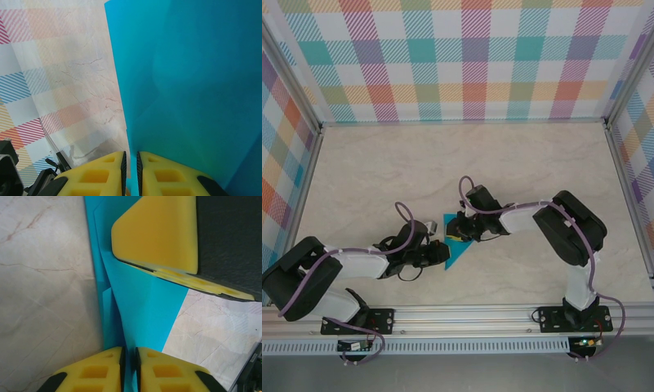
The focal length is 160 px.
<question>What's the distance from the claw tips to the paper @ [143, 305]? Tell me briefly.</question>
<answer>Around 31 millimetres, I'd say.</answer>
